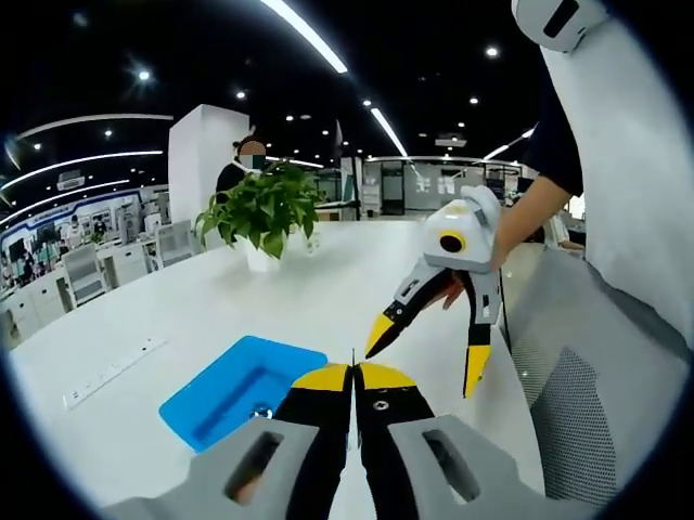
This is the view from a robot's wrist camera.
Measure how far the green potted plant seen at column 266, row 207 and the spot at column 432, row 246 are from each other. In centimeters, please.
The green potted plant seen at column 266, row 207 and the spot at column 432, row 246 are 43.8 cm apart.
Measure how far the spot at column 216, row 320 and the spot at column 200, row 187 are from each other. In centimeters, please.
The spot at column 216, row 320 and the spot at column 200, row 187 are 297.4 cm apart.
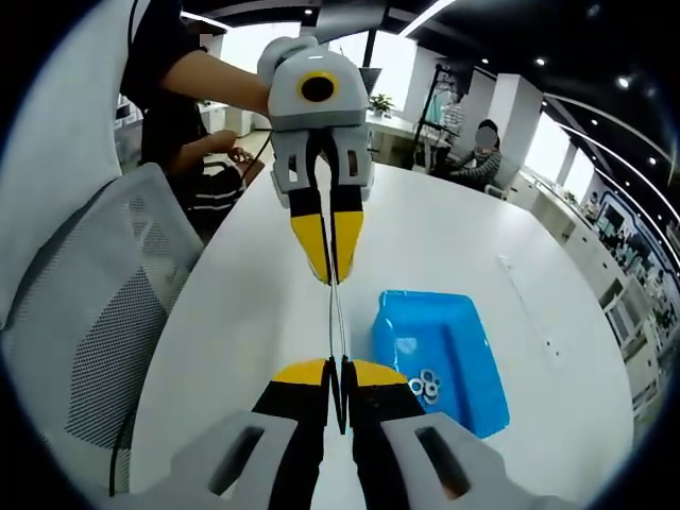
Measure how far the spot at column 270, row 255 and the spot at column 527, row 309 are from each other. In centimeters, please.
The spot at column 270, row 255 and the spot at column 527, row 309 are 47.1 cm apart.
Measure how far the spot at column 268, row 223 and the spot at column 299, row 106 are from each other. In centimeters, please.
The spot at column 268, row 223 and the spot at column 299, row 106 are 25.7 cm apart.
